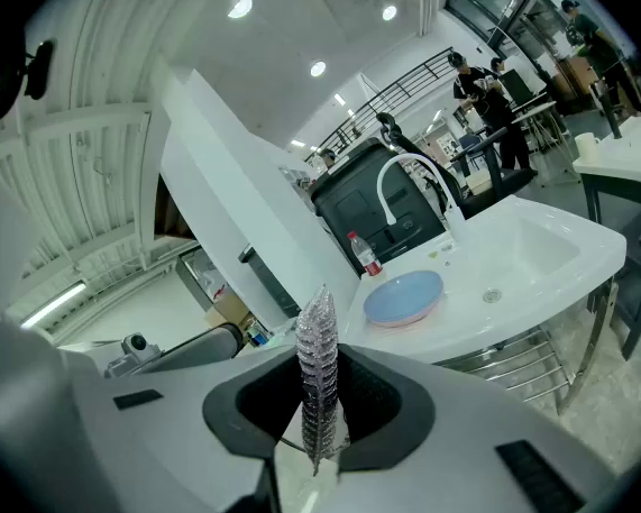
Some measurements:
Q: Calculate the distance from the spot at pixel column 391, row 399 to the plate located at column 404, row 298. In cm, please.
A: About 51.0 centimeters apart.
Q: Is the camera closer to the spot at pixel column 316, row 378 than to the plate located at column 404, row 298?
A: yes
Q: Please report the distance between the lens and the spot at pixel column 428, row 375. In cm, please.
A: Looks like 5.2 centimeters.
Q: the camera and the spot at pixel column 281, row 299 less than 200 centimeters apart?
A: yes
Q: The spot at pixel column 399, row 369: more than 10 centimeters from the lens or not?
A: no
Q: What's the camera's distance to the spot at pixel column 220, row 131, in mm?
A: 576 millimeters, roughly.
